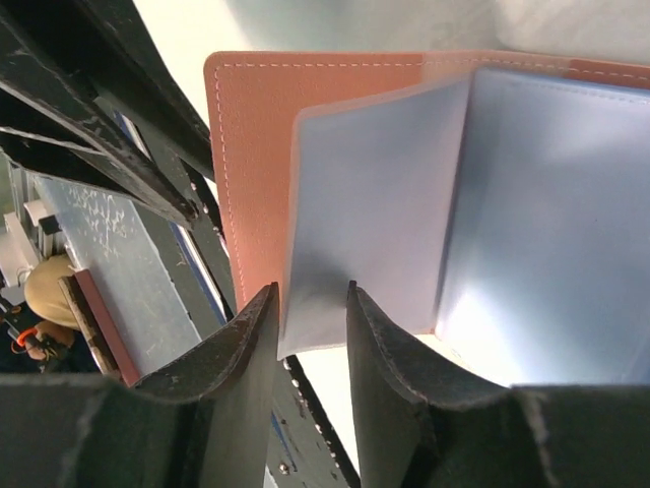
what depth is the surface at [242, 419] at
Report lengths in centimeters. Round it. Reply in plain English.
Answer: Looks like 7 centimetres.
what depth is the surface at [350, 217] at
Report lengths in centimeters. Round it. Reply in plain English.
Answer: Looks like 13 centimetres.
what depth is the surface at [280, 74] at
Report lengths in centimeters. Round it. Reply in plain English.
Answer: Looks like 12 centimetres.
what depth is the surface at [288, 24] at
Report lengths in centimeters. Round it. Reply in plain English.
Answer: Looks like 18 centimetres.
